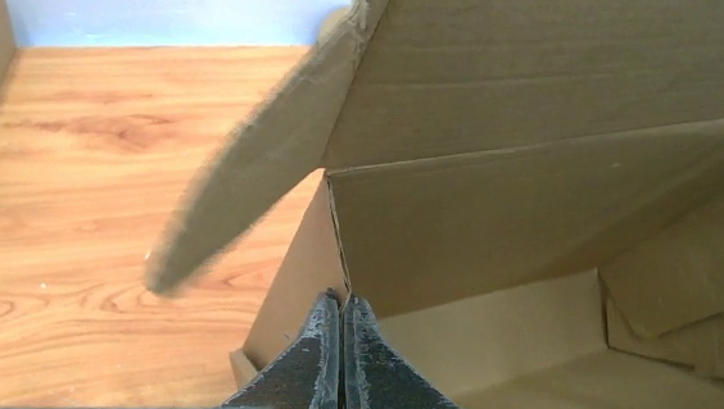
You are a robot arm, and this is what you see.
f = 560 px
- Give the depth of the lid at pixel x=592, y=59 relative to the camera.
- about 15.1 centimeters
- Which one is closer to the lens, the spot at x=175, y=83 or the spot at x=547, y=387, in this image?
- the spot at x=547, y=387
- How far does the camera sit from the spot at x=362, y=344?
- about 10.4 centimeters
